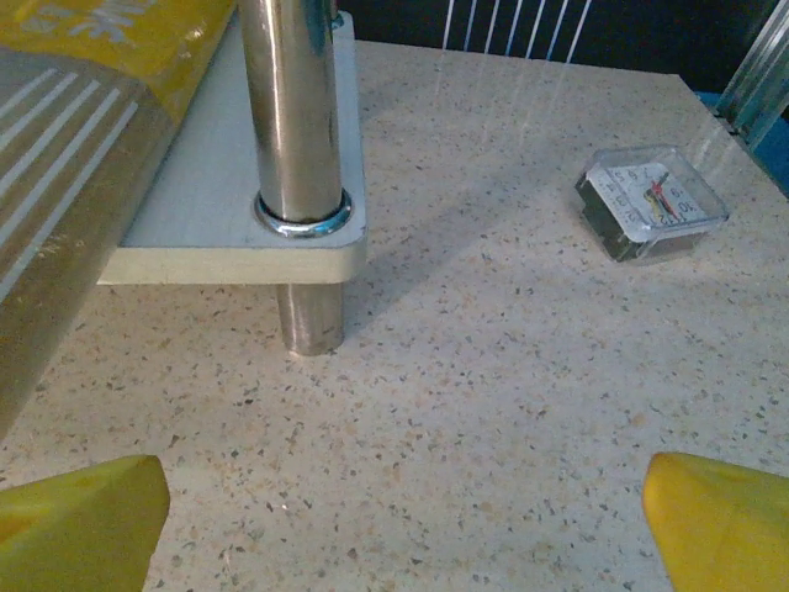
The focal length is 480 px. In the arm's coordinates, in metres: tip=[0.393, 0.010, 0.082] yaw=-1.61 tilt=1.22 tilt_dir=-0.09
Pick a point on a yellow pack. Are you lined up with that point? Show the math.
Yellow pack: pixel (160, 42)
Going straight down, the gripper lands at: (375, 577)
Error right in the image ≈ -0.088 m
Error up in the image ≈ 0.145 m
Image right, in the arm's axes = (cos(yaw), sin(yaw)) = (cos(-1.61), sin(-1.61)) = (-0.039, -0.999)
Image up, in the arm's axes = (-sin(yaw), cos(yaw)) = (0.999, -0.039)
Move = error right × image right + error up × image up = -0.088 × (-0.039, -0.999) + 0.145 × (0.999, -0.039) = (0.148, 0.082) m
New position = tip + move = (0.393, 0.010) + (0.148, 0.082) = (0.541, 0.092) m
Distance to move = √(0.148² + 0.082²) = 0.169 m
Lined up (within 0.02 m)? 0.169 ≥ 0.02, so no
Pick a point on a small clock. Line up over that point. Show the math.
Small clock: pixel (650, 209)
Going straight down, the gripper lands at: (375, 577)
Error right in the image ≈ 0.136 m
Error up in the image ≈ 0.166 m
Image right, in the arm's axes = (cos(yaw), sin(yaw)) = (cos(-1.61), sin(-1.61)) = (-0.039, -0.999)
Image up, in the arm's axes = (-sin(yaw), cos(yaw)) = (0.999, -0.039)
Move = error right × image right + error up × image up = 0.136 × (-0.039, -0.999) + 0.166 × (0.999, -0.039) = (0.161, -0.142) m
New position = tip + move = (0.393, 0.010) + (0.161, -0.142) = (0.554, -0.132) m
Distance to move = √(0.161² + (-0.142)²) = 0.215 m
Lined up already (within 0.02 m)? 0.215 ≥ 0.02, so no
